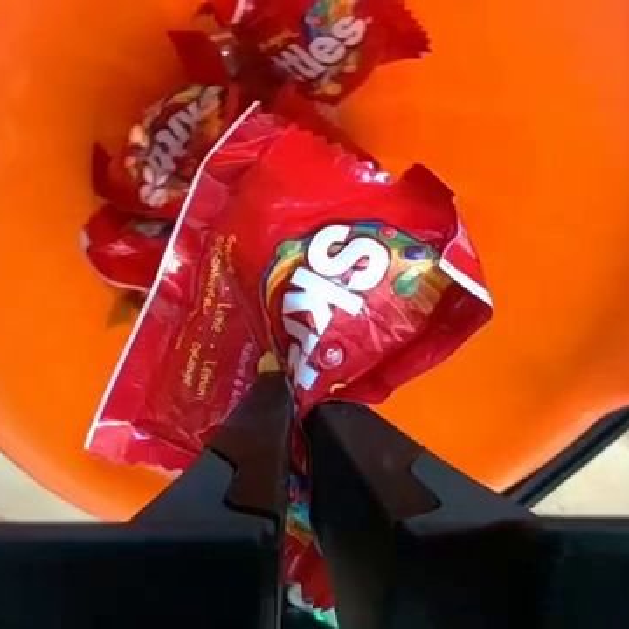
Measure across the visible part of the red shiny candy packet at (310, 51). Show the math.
Physical size ~ 5.7 cm
Edge pixels: (243, 51), (427, 51)
Size in pixels = 427 - 243 = 184 px
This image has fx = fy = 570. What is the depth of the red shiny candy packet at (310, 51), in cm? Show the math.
Distance = focal length * physical size / size in pixels = 570 * 5.7 / 184 = 17.7 cm
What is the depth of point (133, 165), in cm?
18.1
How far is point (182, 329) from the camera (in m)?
0.124
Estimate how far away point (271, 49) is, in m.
0.177
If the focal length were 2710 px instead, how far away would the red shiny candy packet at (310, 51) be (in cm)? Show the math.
Distance = focal length * physical size / size in pixels = 2710 * 5.7 / 184 = 84.0 cm
